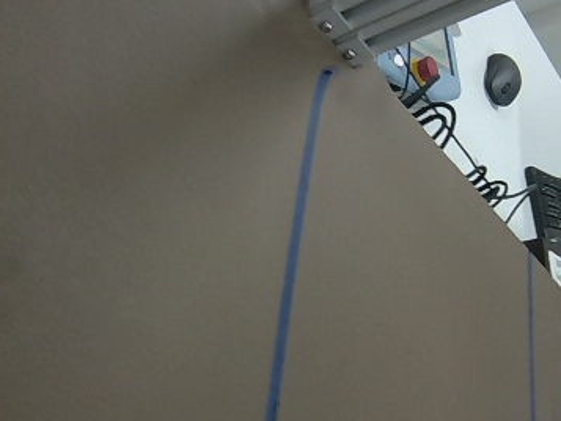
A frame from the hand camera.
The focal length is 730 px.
Distance from camera: which is greater, the surface at (538, 73) or the surface at (349, 366)?
=> The surface at (538, 73)
Give me the range from the camera to the surface at (448, 280). Roughly is fine.
=> Approximately 25in
Does the surface at (483, 77) appear closer to the camera than the surface at (409, 101) in this picture? True or false?
=> False
